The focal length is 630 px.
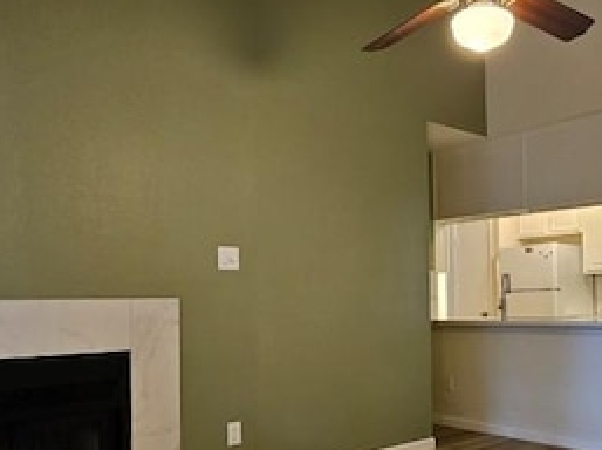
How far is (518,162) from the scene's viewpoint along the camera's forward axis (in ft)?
15.8

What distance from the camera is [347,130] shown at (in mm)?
4223

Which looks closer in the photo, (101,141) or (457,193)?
(101,141)

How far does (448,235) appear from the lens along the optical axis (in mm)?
6395

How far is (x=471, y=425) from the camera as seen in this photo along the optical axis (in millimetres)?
4980

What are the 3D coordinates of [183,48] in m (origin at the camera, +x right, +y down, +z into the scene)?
(-0.62, -0.95, 3.60)

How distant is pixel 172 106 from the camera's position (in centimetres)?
353

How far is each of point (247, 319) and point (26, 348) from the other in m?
1.17

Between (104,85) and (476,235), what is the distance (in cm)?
421

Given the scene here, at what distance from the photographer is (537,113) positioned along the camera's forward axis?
4725 millimetres

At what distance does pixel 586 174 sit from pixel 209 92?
2.67 metres

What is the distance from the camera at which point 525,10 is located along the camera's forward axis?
104 inches

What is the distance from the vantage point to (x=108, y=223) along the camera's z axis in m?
3.29

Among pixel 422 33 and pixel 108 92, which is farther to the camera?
pixel 422 33

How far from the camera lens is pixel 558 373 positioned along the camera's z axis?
14.5 ft

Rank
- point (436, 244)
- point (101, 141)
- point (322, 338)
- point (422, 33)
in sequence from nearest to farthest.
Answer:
point (101, 141) → point (322, 338) → point (422, 33) → point (436, 244)

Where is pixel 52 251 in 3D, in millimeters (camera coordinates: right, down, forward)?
(-1165, 144, 3117)

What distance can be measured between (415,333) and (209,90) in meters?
2.15

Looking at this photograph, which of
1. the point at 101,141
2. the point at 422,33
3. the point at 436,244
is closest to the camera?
the point at 101,141

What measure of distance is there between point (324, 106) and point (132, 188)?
1.39 metres

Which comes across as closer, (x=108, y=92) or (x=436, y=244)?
(x=108, y=92)

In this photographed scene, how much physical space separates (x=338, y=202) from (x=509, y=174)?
5.26 ft

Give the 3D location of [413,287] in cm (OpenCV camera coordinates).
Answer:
(82, 46, 442)
